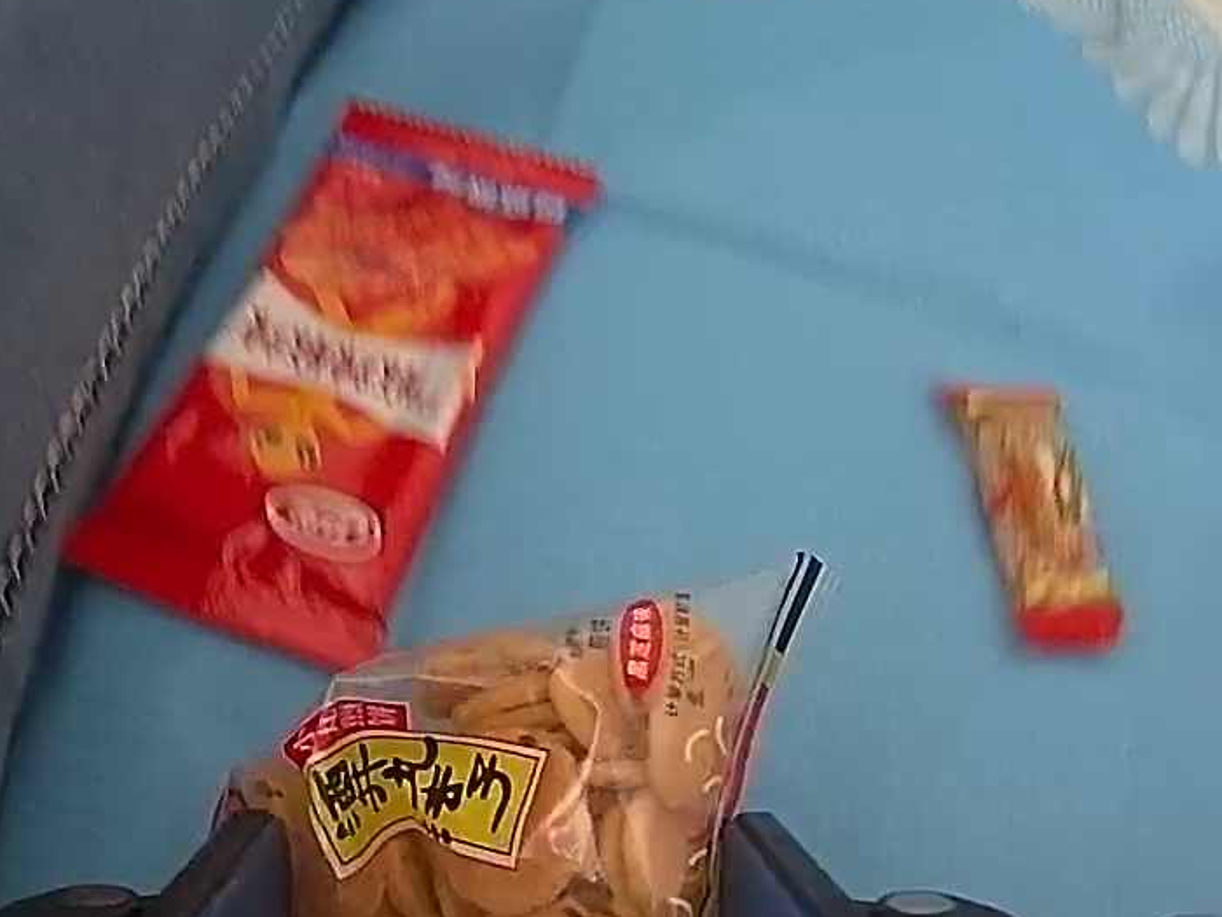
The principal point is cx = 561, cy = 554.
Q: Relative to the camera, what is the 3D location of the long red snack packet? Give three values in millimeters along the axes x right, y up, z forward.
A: (-44, 5, 241)
